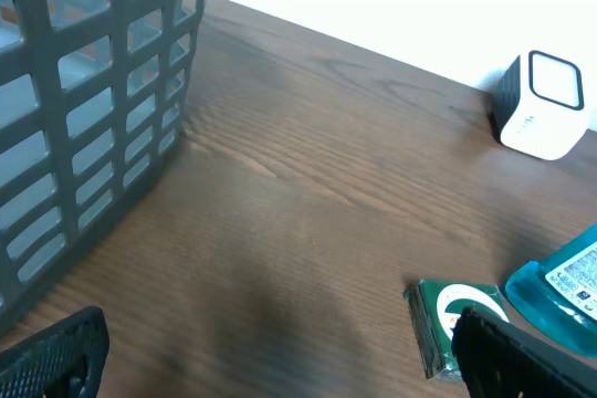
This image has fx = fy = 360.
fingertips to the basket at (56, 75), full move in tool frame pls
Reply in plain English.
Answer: The TCP reaches the basket at (56, 75) after a tool-frame translation of 7.4 cm left, 5.7 cm up and 5.4 cm forward.
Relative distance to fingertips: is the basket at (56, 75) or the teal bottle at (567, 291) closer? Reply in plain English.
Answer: The basket is nearest.
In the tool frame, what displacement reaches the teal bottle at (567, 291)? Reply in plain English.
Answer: The gripper should go 20.3 cm right, 9.6 cm down and 12.6 cm forward.
